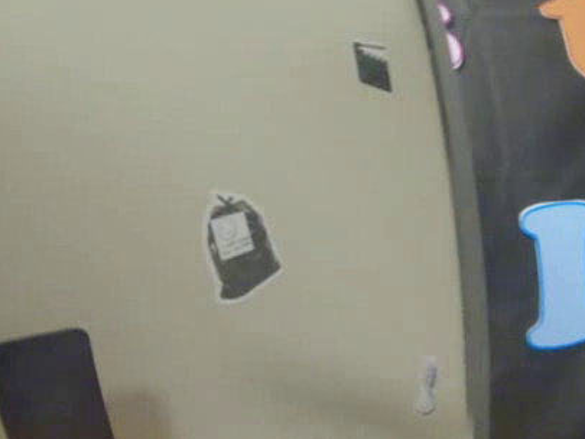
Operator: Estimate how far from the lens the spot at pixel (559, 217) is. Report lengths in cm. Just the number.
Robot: 82.9
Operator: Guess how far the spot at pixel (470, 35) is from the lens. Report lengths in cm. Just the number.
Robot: 88.5
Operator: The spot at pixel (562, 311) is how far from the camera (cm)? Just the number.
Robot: 81.8
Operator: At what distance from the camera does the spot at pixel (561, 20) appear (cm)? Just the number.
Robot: 84.3
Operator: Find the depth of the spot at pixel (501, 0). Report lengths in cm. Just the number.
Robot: 87.6
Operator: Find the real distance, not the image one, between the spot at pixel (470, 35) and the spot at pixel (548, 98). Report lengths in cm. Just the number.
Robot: 22.2
